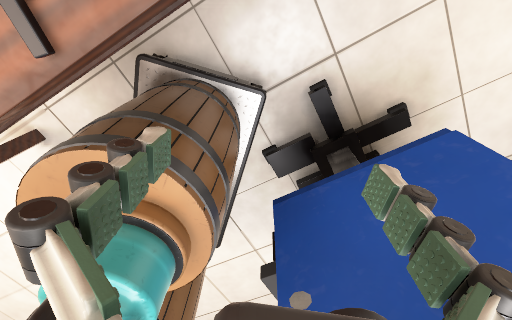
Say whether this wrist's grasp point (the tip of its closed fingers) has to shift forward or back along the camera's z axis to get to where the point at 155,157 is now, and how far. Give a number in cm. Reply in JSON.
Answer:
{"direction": "back", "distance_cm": 2.4}

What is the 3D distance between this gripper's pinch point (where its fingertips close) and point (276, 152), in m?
0.997

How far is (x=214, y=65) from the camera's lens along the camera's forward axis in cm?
103.3

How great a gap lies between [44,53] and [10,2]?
4.7cm

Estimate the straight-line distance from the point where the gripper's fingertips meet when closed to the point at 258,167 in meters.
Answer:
1.101

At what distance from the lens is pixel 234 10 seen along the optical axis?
3.085ft

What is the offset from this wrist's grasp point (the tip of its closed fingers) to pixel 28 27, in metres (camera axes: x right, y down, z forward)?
(-0.232, -0.132, 0.100)

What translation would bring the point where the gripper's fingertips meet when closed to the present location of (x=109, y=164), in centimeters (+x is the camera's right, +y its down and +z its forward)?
(-6.6, 0.0, -4.9)

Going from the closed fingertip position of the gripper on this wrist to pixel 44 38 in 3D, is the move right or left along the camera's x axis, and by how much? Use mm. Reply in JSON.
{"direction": "left", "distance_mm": 225}

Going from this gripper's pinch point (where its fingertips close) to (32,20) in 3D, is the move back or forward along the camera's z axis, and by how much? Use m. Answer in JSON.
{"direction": "forward", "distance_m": 0.102}

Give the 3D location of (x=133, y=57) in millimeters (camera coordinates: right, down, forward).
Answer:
(-495, -414, 1028)

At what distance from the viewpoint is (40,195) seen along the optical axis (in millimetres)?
439

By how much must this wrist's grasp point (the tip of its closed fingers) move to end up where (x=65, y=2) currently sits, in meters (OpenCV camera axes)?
(-0.195, -0.156, 0.100)

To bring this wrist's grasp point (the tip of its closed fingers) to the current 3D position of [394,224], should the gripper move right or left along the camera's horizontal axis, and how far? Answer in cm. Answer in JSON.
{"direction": "right", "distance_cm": 5.7}

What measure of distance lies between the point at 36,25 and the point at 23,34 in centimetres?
1.5

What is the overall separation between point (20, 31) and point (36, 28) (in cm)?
1.5

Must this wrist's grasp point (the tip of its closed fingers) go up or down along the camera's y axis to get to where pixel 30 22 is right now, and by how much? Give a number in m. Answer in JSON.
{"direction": "up", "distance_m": 0.136}

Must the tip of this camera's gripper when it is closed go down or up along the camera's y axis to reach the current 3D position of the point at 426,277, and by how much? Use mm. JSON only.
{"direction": "down", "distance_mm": 43}

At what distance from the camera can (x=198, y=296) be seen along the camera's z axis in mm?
803

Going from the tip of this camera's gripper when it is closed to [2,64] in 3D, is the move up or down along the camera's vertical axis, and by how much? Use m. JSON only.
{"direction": "up", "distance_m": 0.106}
